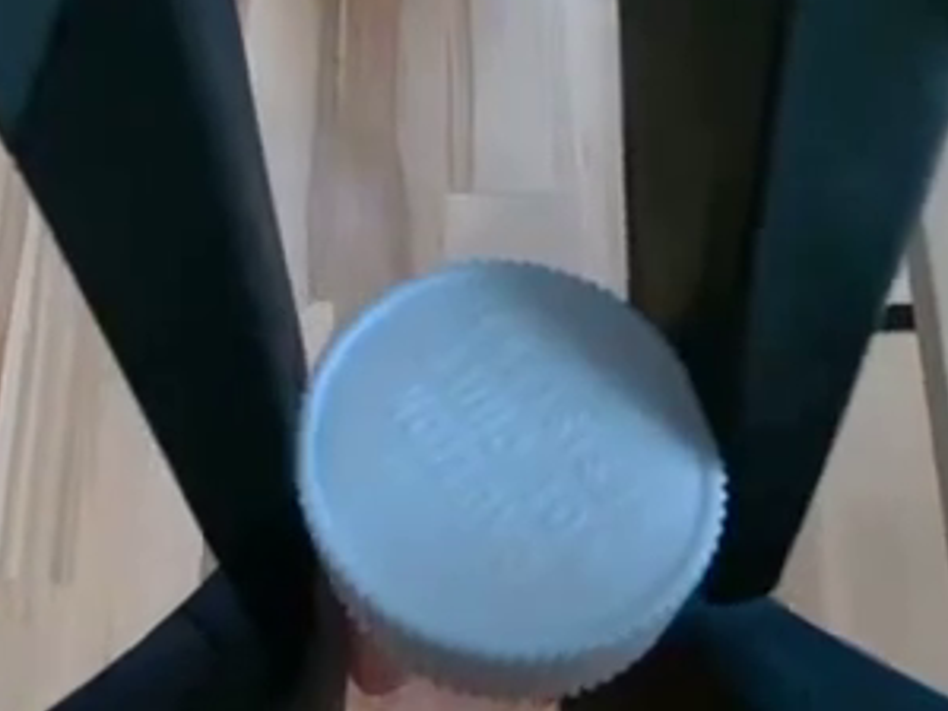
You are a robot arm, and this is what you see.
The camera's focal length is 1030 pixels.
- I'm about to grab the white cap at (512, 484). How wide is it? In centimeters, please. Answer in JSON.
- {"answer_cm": 2.6}
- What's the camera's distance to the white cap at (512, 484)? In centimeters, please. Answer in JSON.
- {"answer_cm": 6.4}
